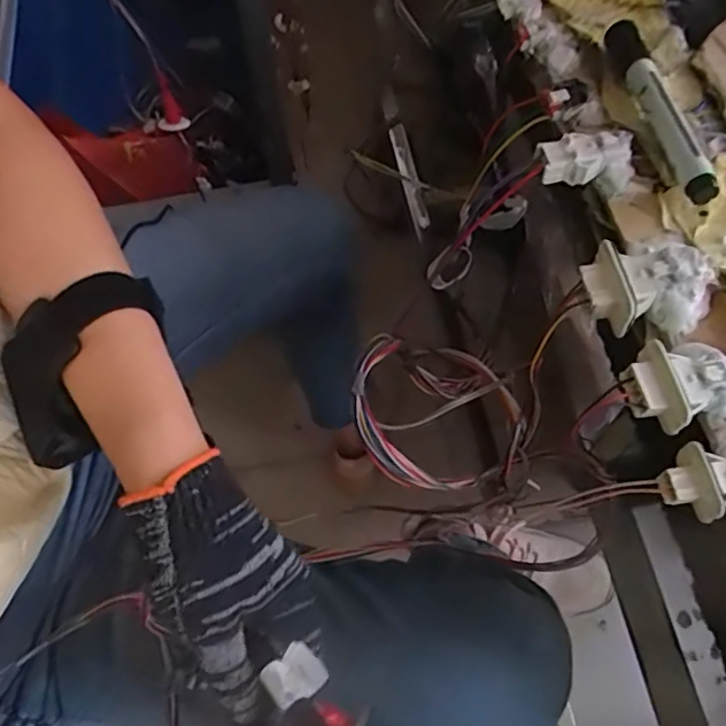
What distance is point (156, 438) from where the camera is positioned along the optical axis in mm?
302

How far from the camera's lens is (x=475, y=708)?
32.3cm

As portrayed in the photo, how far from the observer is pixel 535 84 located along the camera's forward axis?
17.32 inches

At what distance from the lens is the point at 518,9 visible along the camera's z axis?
0.43 meters

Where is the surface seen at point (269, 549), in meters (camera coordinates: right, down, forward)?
(-0.042, 0.085, 0.289)

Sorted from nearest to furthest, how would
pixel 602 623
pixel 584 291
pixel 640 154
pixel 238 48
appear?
pixel 584 291, pixel 640 154, pixel 602 623, pixel 238 48

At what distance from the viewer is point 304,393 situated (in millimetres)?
1011

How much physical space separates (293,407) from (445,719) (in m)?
0.73

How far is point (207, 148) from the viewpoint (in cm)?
135.5

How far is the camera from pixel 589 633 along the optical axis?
39.09 inches

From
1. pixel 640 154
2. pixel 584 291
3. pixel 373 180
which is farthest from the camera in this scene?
pixel 373 180

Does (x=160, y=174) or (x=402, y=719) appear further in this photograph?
(x=160, y=174)

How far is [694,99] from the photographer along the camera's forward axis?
388mm

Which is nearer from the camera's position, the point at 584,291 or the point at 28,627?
the point at 584,291

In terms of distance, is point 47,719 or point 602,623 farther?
point 602,623

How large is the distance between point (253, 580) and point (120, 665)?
0.664 ft

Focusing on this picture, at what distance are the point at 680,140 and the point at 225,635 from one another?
342mm

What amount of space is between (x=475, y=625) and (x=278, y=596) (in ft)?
0.45

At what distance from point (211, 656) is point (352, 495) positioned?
79.6cm

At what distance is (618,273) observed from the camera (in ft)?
0.97

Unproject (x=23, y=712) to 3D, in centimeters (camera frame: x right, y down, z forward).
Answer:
(-22.5, 23.2, 42.5)

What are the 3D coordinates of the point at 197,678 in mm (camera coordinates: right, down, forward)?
(-78, 148, 299)

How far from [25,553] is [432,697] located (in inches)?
8.44
